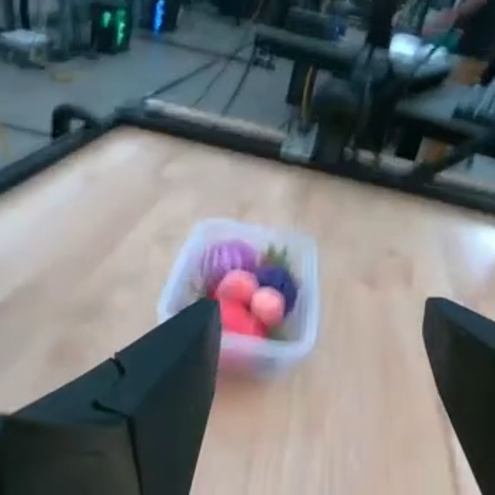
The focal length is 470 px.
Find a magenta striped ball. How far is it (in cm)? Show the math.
Position in the image: (231, 256)
Endpoints: (202, 273), (252, 248)
Size in the image = √((252 - 202)² + (273 - 248)²) = 56 px
Actual size ≈ 5.3 cm
Depth = focal length · actual size / size in the image = 470 · 5.3 / 56 = 44.5 cm
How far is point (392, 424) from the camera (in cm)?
35.4
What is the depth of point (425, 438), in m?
0.348
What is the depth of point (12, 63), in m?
3.638
